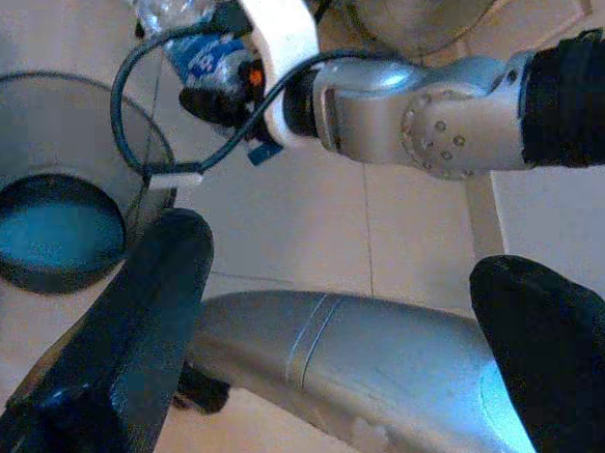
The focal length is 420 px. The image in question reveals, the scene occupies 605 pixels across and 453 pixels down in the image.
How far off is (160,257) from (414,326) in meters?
0.212

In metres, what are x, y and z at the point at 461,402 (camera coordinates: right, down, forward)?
(0.081, 0.091, 0.220)

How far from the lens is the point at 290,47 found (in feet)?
0.867

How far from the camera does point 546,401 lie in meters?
0.074

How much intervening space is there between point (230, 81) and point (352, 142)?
0.331ft

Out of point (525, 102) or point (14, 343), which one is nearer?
point (525, 102)

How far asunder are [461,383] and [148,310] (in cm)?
20.3

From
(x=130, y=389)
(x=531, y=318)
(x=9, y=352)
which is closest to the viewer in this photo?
(x=130, y=389)

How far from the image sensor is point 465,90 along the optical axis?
0.210 metres

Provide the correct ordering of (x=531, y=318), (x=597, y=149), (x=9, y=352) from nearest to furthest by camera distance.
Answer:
(x=531, y=318)
(x=597, y=149)
(x=9, y=352)

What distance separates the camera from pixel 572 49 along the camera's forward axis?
0.636 ft

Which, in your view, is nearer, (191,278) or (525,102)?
(191,278)

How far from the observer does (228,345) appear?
326 mm

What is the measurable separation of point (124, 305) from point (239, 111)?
0.827ft

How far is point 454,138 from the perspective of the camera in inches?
8.67

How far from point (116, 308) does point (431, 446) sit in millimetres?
212

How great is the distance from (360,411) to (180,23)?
0.940 ft

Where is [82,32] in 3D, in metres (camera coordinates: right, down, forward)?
(-0.420, -0.371, 0.810)

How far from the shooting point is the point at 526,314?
8.4 cm

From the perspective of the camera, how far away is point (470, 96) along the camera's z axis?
208mm

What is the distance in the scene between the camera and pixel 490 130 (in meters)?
0.208

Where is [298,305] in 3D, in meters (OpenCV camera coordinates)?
(-0.003, 0.057, 0.306)

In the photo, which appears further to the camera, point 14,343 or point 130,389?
point 14,343
